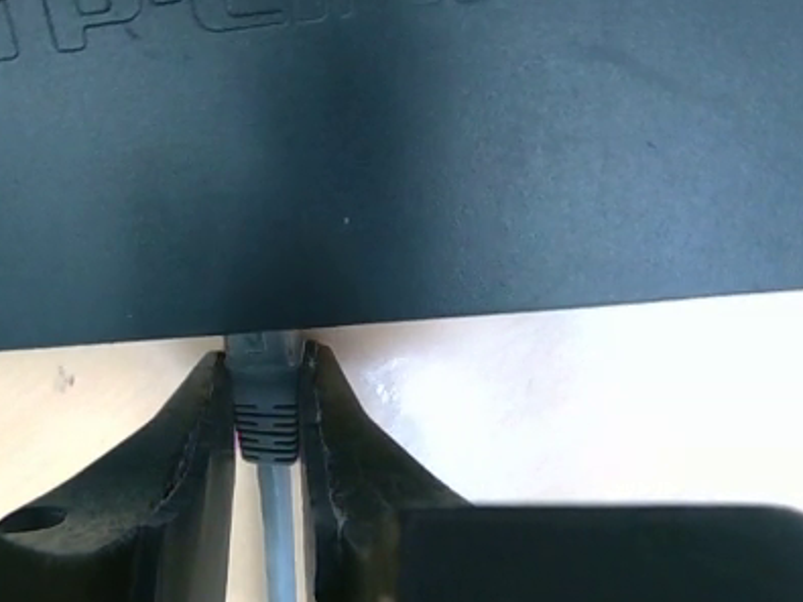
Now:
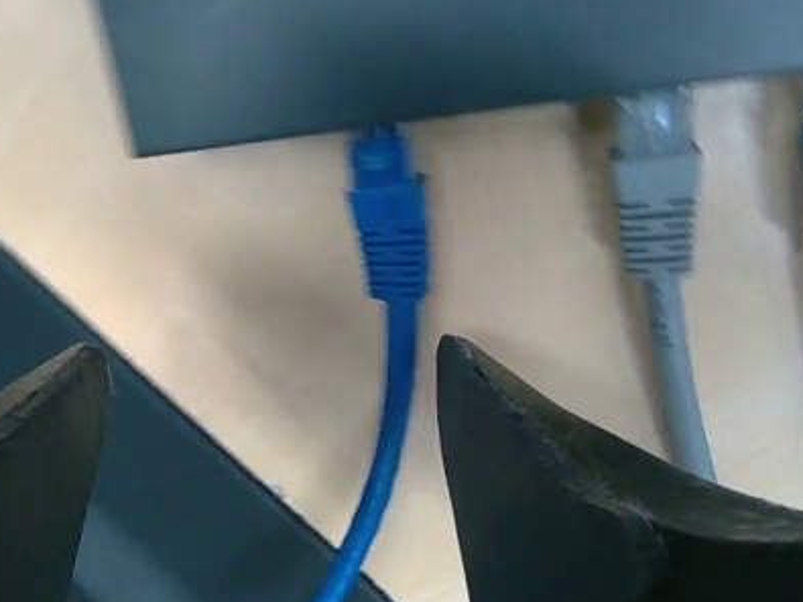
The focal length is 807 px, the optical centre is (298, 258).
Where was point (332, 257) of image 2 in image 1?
out of view
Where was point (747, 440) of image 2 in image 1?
out of view
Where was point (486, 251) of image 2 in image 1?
out of view
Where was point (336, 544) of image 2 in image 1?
out of view
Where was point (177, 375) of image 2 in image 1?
out of view
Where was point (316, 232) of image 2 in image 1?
out of view
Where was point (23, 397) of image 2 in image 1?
on the gripper
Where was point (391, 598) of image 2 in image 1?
out of view
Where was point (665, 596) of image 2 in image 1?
on the gripper
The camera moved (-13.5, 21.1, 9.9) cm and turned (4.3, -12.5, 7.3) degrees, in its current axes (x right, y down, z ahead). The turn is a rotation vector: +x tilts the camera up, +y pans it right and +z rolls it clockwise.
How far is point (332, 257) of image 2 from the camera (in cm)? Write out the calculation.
Match in image 1: out of view, so can't triangulate
Depth ~ 16.5 cm
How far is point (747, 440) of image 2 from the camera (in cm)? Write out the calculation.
Match in image 1: out of view, so can't triangulate
Depth ~ 15.8 cm
